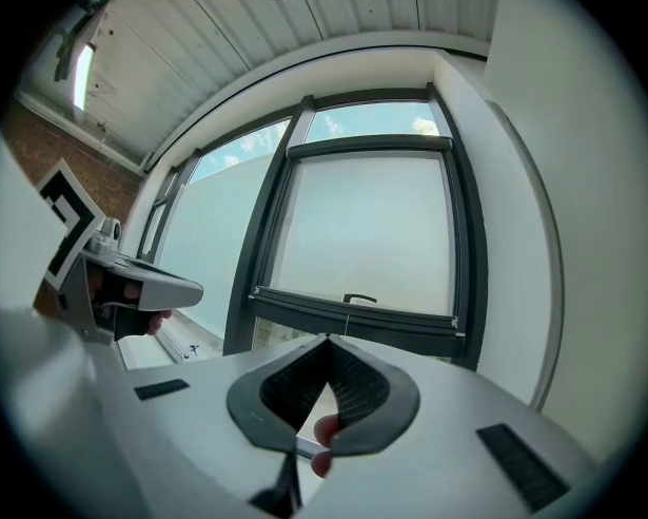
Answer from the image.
Prompt: is point [185, 262] more distant from the lens than point [286, 153]
A. No
B. Yes
Response: B

Prompt: Give the range difference of point [314, 145] relative to point [429, 309].
A. 2.3 cm
B. 10.7 cm
C. 23.3 cm
D. 4.9 cm
Response: C

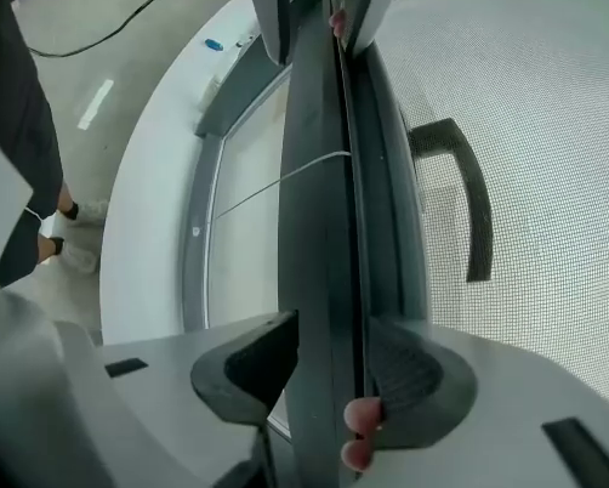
Prompt: is point [342, 85] more distant from the lens than point [216, 69]
A. Yes
B. No
Response: B

